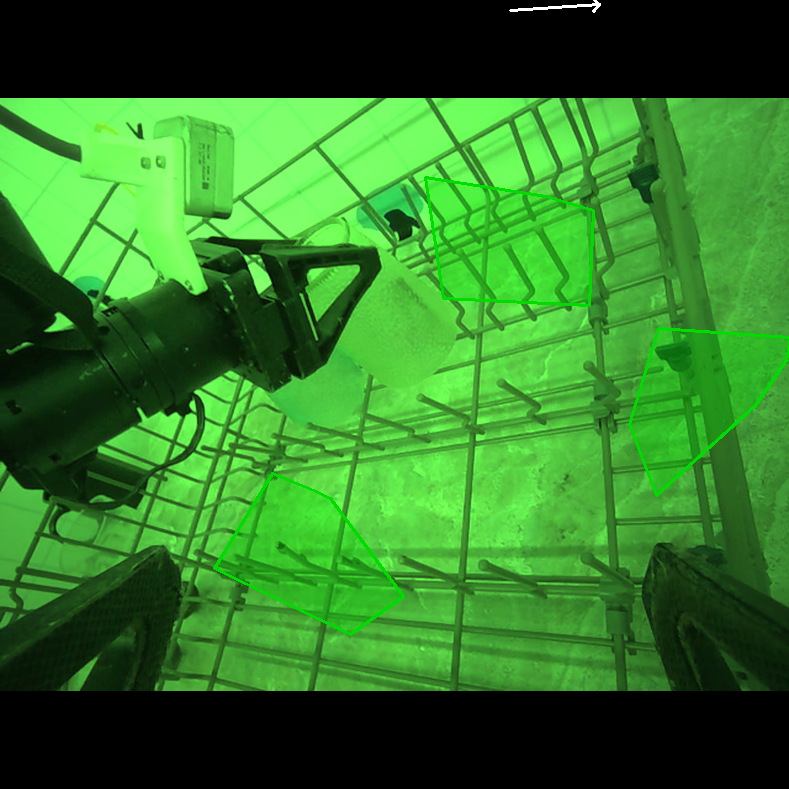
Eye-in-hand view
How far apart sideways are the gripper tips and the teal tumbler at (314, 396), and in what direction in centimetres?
7.2 cm left.

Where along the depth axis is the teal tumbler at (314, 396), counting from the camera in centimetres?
Approximately 38.3 cm.

